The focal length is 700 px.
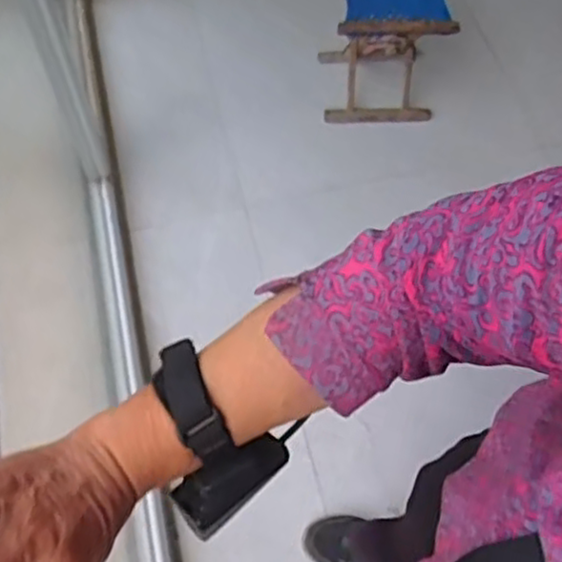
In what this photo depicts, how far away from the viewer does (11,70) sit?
5.553 feet

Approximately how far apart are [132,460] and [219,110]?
1.472 metres

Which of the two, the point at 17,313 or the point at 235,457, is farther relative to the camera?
the point at 17,313

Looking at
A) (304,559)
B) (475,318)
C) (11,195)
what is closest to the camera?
(475,318)

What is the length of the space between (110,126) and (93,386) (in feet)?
2.158

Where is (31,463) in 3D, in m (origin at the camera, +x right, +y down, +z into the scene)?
(-0.131, 0.095, 0.387)

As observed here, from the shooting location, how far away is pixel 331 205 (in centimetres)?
173.4

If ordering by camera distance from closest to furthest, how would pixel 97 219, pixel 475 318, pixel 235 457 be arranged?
pixel 475 318 < pixel 235 457 < pixel 97 219

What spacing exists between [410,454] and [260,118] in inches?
35.59

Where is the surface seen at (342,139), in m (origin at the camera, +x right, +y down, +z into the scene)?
(0.161, -0.373, 1.813)

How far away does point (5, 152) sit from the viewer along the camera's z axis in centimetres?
176.5

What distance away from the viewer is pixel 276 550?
136.8 cm

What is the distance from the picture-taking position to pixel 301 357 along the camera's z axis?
394 mm

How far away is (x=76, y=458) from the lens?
1.299 feet

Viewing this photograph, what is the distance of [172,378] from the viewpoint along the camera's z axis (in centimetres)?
40.6

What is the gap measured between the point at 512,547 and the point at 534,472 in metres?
0.047

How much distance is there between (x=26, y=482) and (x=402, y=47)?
166.5 centimetres

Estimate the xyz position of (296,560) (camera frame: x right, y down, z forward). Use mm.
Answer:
(31, 518, 1369)

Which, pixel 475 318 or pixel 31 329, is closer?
pixel 475 318

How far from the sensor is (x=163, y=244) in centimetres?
167.7

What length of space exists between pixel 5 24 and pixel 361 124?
0.909 m

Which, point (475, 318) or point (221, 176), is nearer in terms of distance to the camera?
point (475, 318)

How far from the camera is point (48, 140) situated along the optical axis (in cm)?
178.5
